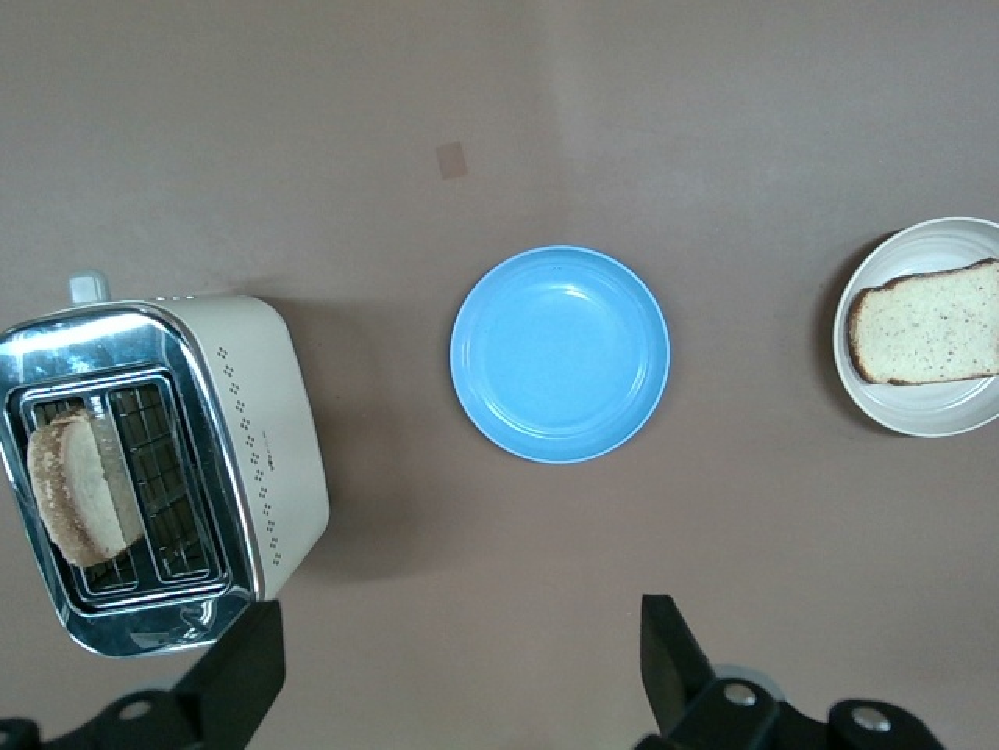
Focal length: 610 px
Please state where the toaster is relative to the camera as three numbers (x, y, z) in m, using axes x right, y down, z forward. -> [-0.208, 0.001, 0.398]
